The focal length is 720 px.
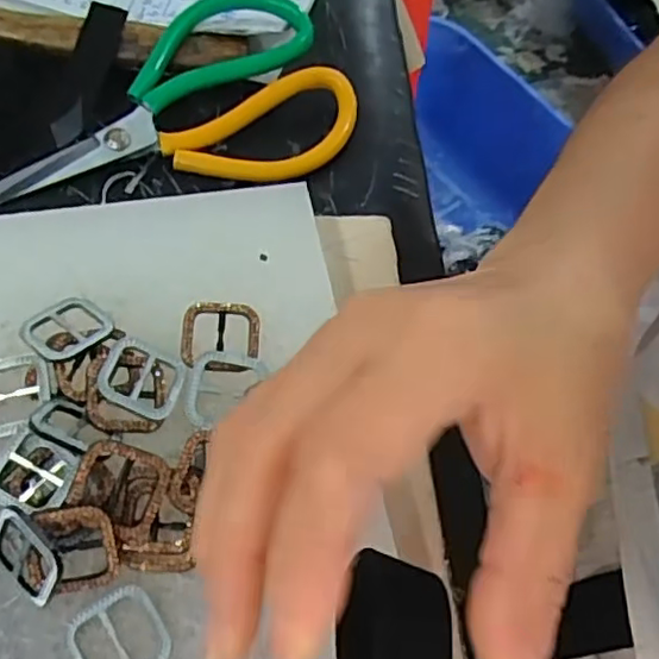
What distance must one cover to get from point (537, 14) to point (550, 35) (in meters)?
0.075

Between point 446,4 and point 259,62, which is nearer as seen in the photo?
point 259,62

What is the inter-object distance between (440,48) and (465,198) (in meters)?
0.264

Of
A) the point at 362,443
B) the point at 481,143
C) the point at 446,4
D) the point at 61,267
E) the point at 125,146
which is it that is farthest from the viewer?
the point at 446,4

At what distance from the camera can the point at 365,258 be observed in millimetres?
316

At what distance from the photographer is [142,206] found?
0.290 meters

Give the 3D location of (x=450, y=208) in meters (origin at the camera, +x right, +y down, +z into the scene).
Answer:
(0.221, -0.223, 1.340)

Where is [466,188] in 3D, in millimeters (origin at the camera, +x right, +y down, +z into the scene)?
(250, -259, 1334)

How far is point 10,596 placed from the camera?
217 millimetres

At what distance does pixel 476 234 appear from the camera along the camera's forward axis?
3.914 ft

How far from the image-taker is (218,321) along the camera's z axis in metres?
0.268

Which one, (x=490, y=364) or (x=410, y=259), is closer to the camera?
(x=490, y=364)

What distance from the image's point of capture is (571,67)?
64.66 inches

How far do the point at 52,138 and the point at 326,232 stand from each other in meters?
0.155

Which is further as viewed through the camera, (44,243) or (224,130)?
(224,130)

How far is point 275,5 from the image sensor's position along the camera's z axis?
38.5 centimetres

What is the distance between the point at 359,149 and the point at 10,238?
18.1cm

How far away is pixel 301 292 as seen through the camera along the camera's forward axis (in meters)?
0.275

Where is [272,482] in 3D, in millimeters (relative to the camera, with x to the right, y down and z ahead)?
(-12, 32, 148)

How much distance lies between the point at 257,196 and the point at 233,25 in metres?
0.138

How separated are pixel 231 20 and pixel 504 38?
1.415m

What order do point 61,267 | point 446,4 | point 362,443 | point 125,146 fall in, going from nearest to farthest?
point 362,443 → point 61,267 → point 125,146 → point 446,4

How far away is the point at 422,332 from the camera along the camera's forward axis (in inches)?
6.14
